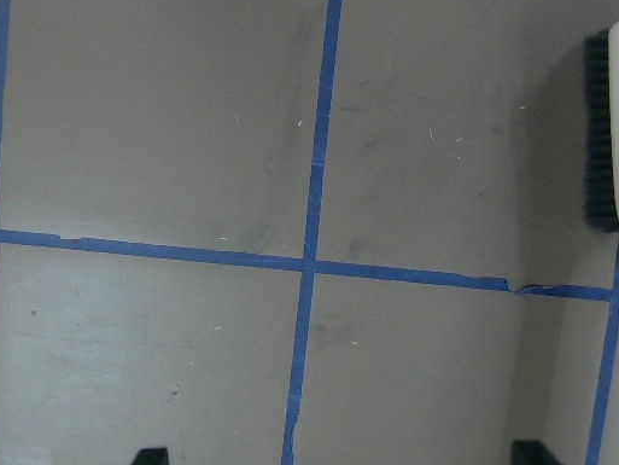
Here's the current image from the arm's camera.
1. Distance, the point at (x=482, y=308) to the point at (x=144, y=315), in mm?
As the crow flies, the point at (x=482, y=308) to the point at (x=144, y=315) is 259mm.
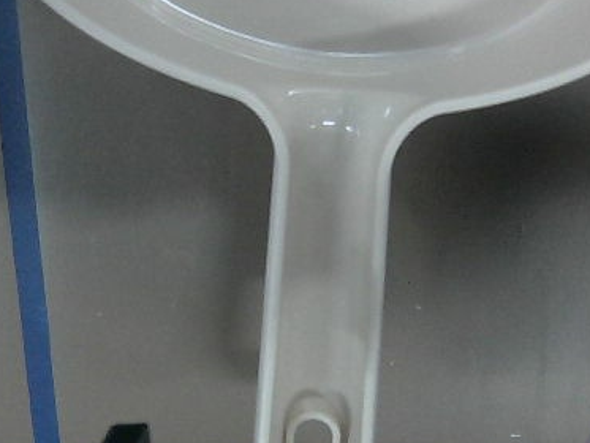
2. Distance, the point at (x=516, y=19) to the point at (x=2, y=435), in mm?
As the crow flies, the point at (x=516, y=19) to the point at (x=2, y=435) is 240mm.
